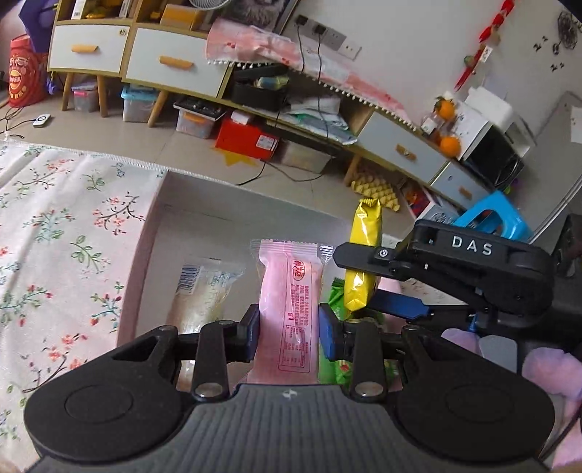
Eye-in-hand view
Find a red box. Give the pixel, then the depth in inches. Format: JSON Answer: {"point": [247, 140], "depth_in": 37.5}
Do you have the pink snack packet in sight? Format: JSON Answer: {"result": true}
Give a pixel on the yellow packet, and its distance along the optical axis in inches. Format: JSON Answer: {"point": [360, 288], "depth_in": 6.7}
